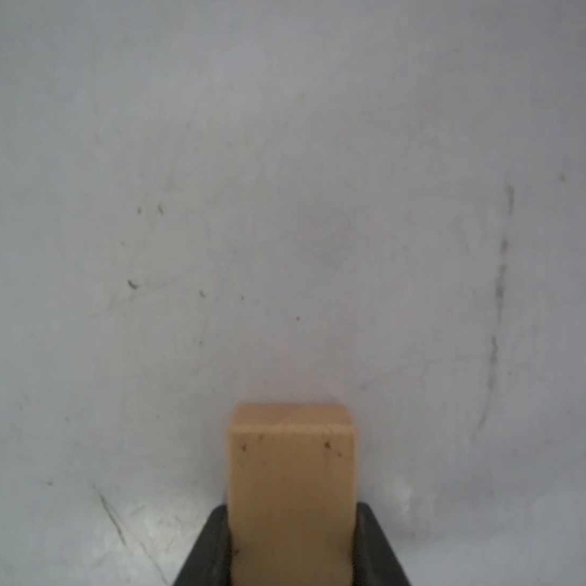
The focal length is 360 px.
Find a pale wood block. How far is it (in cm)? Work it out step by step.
Pixel: (289, 444)
Opposite edges: (228, 521), (354, 521)
Apparent size = 354 - 228 = 126 px
Actual size ≈ 2.8 cm
Depth = focal length × actual size / apparent size = 360 × 2.8 / 126 = 8.0 cm
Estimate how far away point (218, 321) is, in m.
0.09
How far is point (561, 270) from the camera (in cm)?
8.6
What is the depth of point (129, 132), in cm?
8.0
